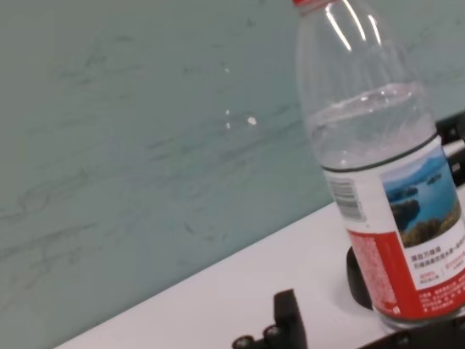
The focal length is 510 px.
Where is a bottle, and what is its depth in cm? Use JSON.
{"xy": [375, 141], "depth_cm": 24.0}
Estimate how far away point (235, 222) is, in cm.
54.3
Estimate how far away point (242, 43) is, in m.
0.520
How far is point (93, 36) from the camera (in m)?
0.464
